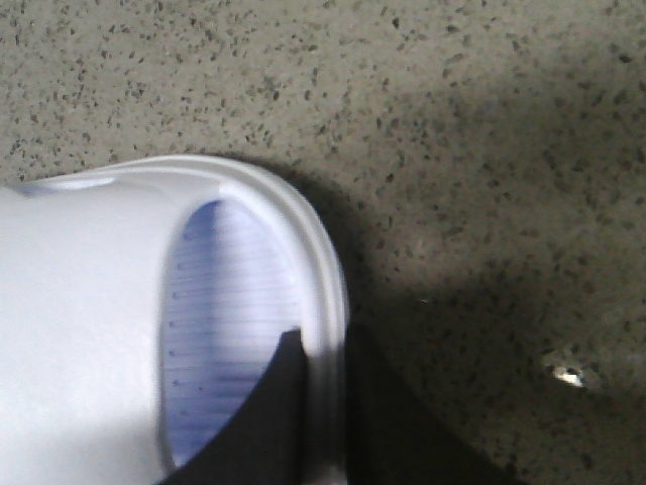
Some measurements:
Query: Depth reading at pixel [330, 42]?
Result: 0.154 metres
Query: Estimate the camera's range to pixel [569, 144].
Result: 0.130 metres
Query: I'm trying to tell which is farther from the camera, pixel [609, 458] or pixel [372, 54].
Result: pixel [372, 54]
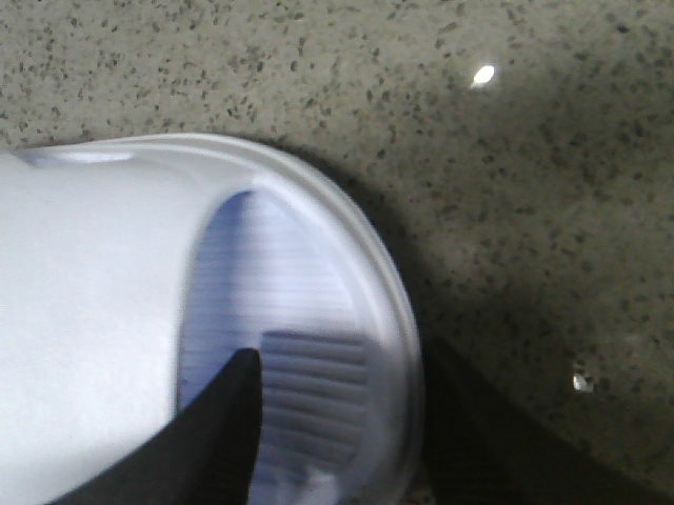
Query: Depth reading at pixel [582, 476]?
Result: 0.065 metres
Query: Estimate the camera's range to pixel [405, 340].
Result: 0.110 metres
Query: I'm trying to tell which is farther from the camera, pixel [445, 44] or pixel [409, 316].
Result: pixel [445, 44]
